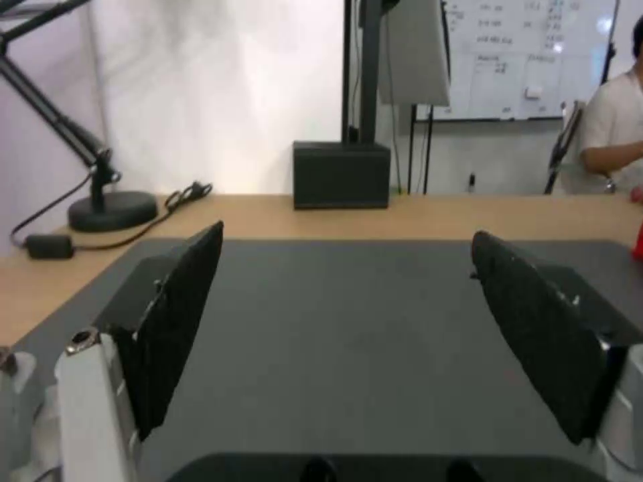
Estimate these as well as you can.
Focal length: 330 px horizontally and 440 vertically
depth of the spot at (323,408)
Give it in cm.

That's 25.4 centimeters.

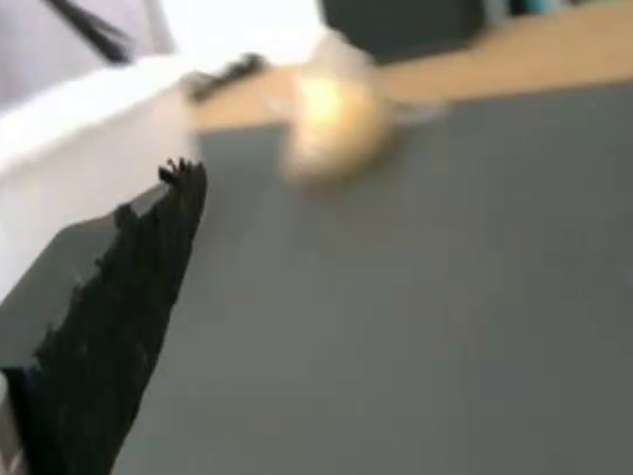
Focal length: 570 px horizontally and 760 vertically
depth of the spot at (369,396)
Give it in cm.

That's 27.7 centimeters.

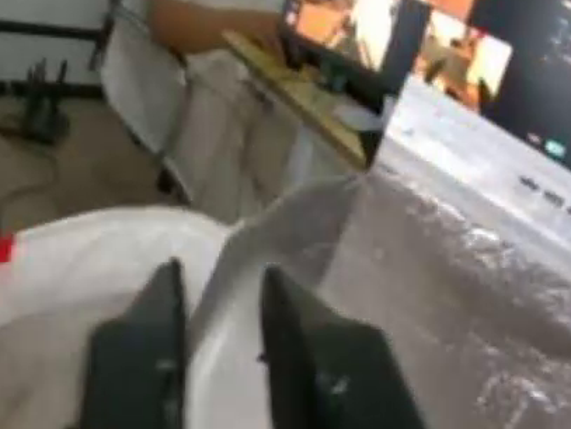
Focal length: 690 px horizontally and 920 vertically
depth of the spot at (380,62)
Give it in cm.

That's 134.6 centimeters.

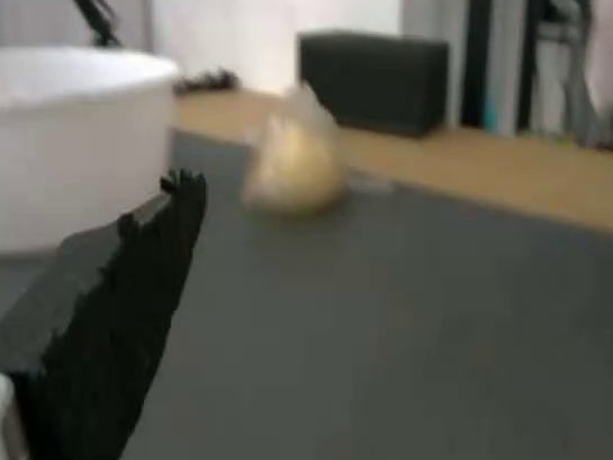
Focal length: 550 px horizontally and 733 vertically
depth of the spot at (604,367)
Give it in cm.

That's 33.9 centimeters.

